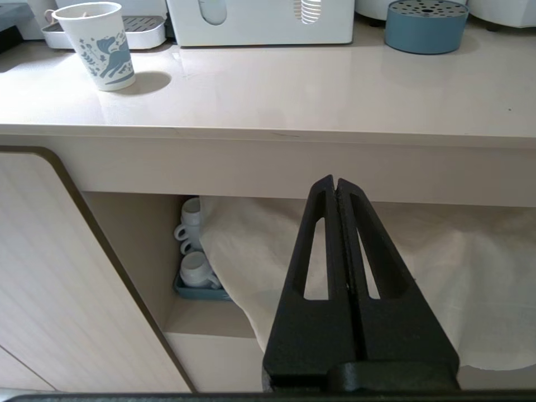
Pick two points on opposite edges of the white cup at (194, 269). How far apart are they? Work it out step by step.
Real size ≈ 8.1 cm
Endpoints: (186, 254), (204, 287)
Size in pixels = √((204 - 186)² + (287 - 254)²) = 38 px
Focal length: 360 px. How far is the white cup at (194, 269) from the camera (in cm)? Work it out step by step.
Depth = focal length × real size / size in pixels = 360 × 8.1 / 38 = 76.7 cm
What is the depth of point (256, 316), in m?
0.72
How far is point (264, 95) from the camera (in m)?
0.45
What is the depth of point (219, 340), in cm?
74.7
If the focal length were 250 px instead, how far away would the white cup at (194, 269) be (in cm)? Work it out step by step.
Depth = focal length × real size / size in pixels = 250 × 8.1 / 38 = 53.3 cm
